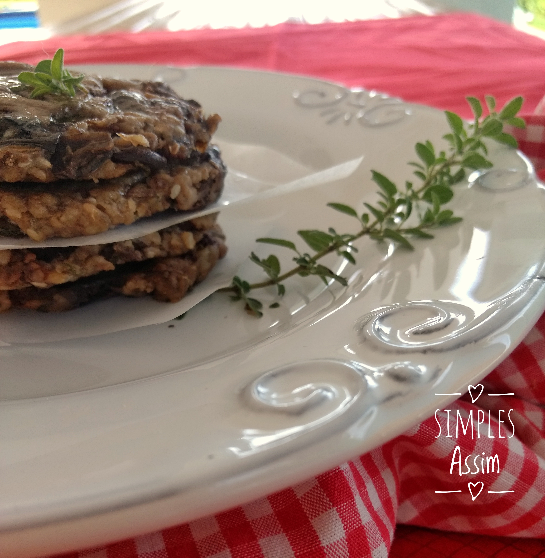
1 cm wide hole, the green herb sprig seen at <394, 202> pass or not
=> no
Can you tell how far the green herb sprig seen at <394, 202> is from the camera? Tell me briefly.
=> The camera is 27.7 cm from the green herb sprig seen at <394, 202>.
How far away does the small green leaf seen at <278, 243> sit from the point where this was shot? Tell me briefly.
=> Estimated at 27.0 cm.
Any idea how far the green herb sprig seen at <394, 202> is from the small green leaf seen at <278, 243>? Tell me briefly.
=> I get 4.2 cm.
From the image, estimate how long the small green leaf seen at <278, 243> really is. Tell me briefly.
=> It's about 1.3 cm long.
